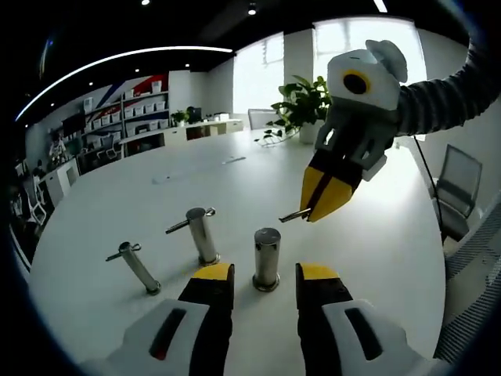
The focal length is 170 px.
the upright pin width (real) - 1.8cm.
